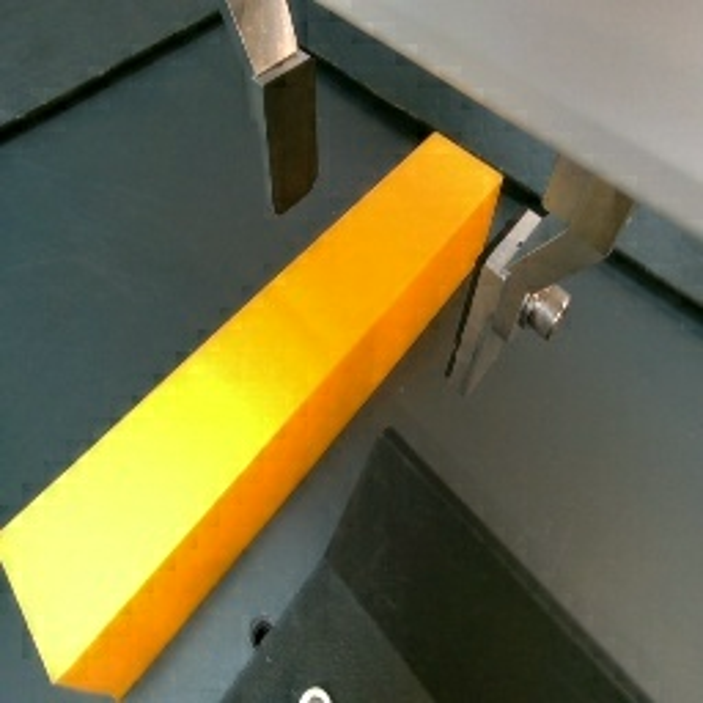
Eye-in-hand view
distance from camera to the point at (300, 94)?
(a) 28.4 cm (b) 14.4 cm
(b)
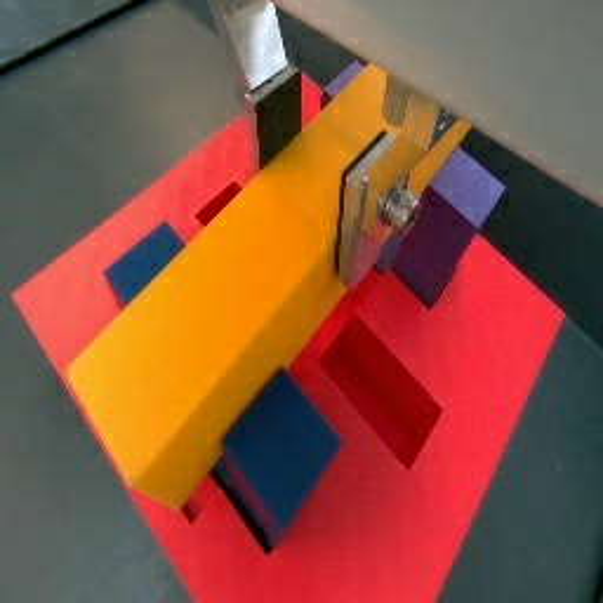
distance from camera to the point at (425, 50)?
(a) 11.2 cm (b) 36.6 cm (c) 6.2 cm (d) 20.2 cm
(c)
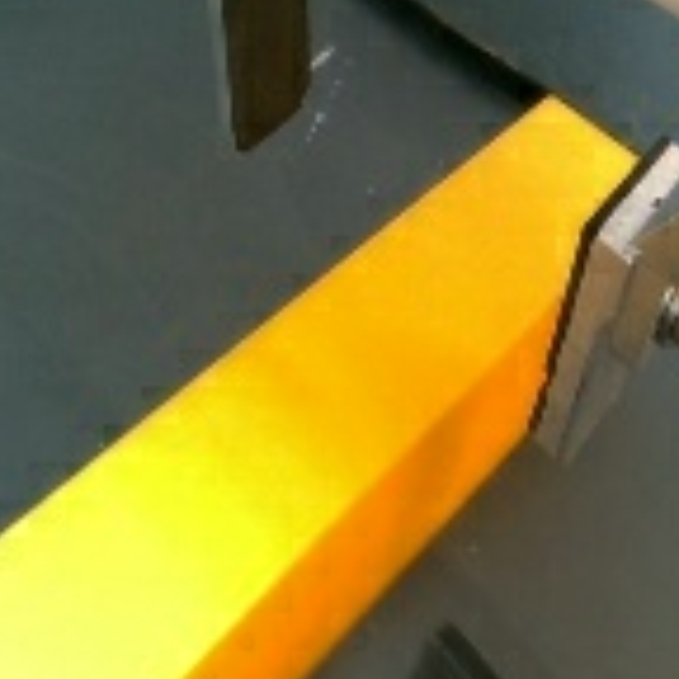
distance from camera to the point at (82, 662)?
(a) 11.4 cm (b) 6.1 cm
(a)
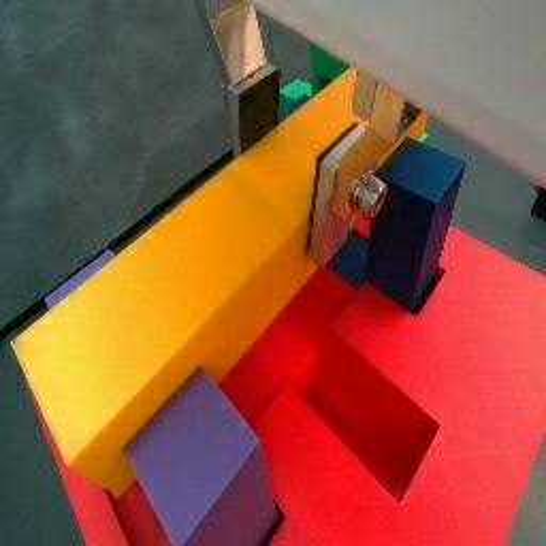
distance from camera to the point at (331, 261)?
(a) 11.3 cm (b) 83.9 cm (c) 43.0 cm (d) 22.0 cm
(d)
